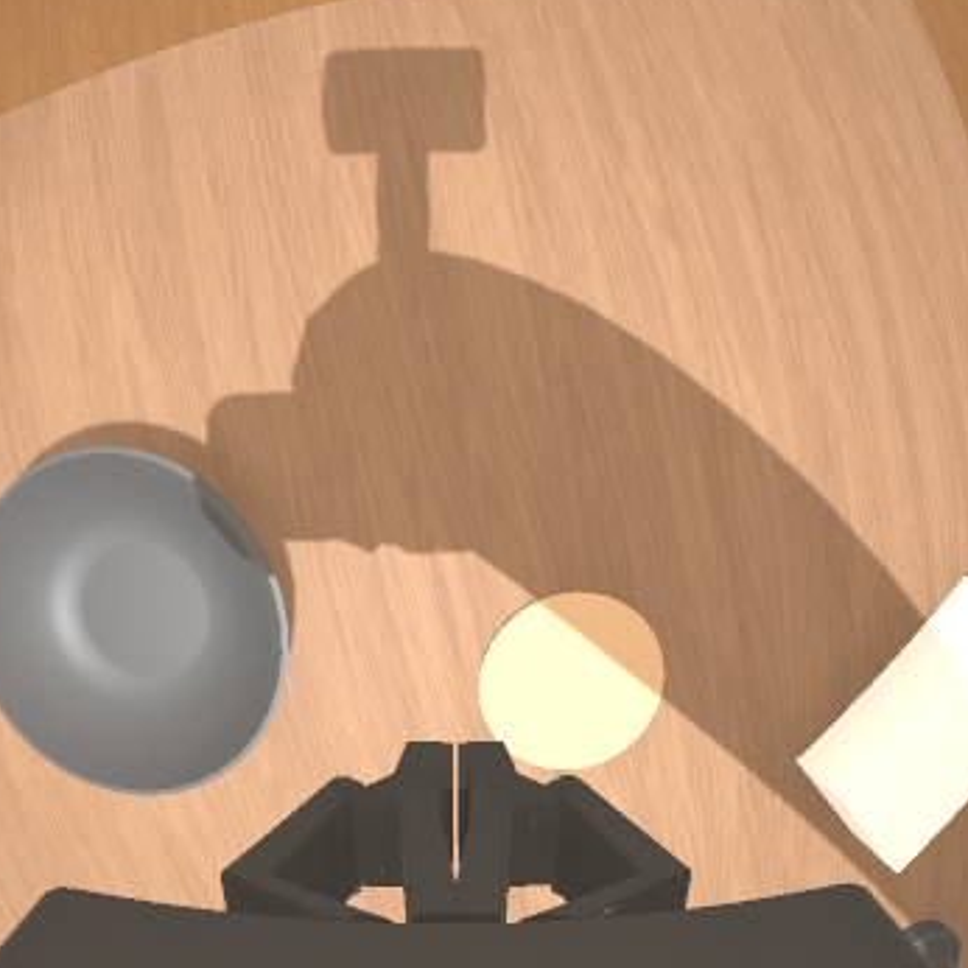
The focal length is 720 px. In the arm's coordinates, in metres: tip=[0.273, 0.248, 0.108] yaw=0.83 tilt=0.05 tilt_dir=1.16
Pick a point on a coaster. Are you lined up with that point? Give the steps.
Coaster: pixel (572, 681)
Where the gripper would land: (437, 603)
Offset right in the image: about 0.068 m
Offset up in the image: about -0.042 m
Image right, in the arm's axes = (cos(yaw), sin(yaw)) = (cos(0.83), sin(0.83)) = (0.675, 0.738)
Image up, in the arm's axes = (-sin(yaw), cos(yaw)) = (-0.738, 0.675)
Move = offset right * image right + offset up * image up = 0.068 * (0.675, 0.738) + (-0.042) * (-0.738, 0.675) = (0.077, 0.022) m
Goal = tip + move = (0.273, 0.248) + (0.077, 0.022) = (0.350, 0.270) m
Length of the move = sqrt(0.077^2 + 0.022^2) = 0.080 m
Lined up (within 0.02 m)? 0.080 >= 0.02, so no
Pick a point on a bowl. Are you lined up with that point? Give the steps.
Bowl: pixel (127, 622)
Where the gripper would land: (437, 603)
Offset right in the image: about -0.161 m
Offset up in the image: about -0.012 m
Image right, in the arm's axes = (cos(yaw), sin(yaw)) = (cos(0.83), sin(0.83)) = (0.675, 0.738)
Image up, in the arm's axes = (-sin(yaw), cos(yaw)) = (-0.738, 0.675)
Move = offset right * image right + offset up * image up = -0.161 * (0.675, 0.738) + (-0.012) * (-0.738, 0.675) = (-0.100, -0.127) m
Goal = tip + move = (0.273, 0.248) + (-0.100, -0.127) = (0.173, 0.121) m
Length of the move = sqrt((-0.100)^2 + (-0.127)^2) = 0.162 m
Lined up (within 0.02 m)? 0.162 >= 0.02, so no
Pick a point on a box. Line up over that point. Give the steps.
Box: pixel (935, 720)
Where the gripper would land: (437, 603)
Offset right in the image: about 0.264 m
Offset up in the image: about -0.065 m
Image right, in the arm's axes = (cos(yaw), sin(yaw)) = (cos(0.83), sin(0.83)) = (0.675, 0.738)
Image up, in the arm's axes = (-sin(yaw), cos(yaw)) = (-0.738, 0.675)
Move = offset right * image right + offset up * image up = 0.264 * (0.675, 0.738) + (-0.065) * (-0.738, 0.675) = (0.226, 0.151) m
Goal = tip + move = (0.273, 0.248) + (0.226, 0.151) = (0.499, 0.399) m
Length of the move = sqrt(0.226^2 + 0.151^2) = 0.272 m
Already lined up (within 0.02 m)? 0.272 >= 0.02, so no
